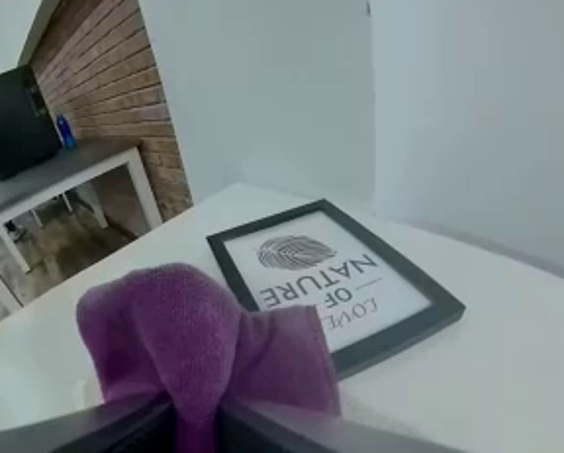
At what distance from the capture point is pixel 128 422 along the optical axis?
6.6 centimetres

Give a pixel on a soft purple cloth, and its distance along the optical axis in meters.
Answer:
[198,332], 0.096 meters

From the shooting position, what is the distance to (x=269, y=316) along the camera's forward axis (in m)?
0.116

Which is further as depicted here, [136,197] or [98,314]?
[136,197]

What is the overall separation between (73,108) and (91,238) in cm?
107.2

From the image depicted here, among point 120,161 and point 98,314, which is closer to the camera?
point 98,314

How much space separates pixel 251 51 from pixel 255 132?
0.111 meters

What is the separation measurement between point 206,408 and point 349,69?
1.048 feet

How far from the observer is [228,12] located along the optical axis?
34.5 cm

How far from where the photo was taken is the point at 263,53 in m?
0.350

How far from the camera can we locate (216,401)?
0.300 ft

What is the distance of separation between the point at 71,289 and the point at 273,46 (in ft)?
1.241

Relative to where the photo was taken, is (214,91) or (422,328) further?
(214,91)

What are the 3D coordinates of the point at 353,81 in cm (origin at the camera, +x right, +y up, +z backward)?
(7.8, 14.8, -30.2)

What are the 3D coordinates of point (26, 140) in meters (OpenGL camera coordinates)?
(-1.291, 0.494, -1.147)

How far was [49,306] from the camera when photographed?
0.833 ft

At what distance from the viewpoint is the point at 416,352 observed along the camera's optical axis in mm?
204

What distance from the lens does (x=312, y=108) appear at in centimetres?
34.9
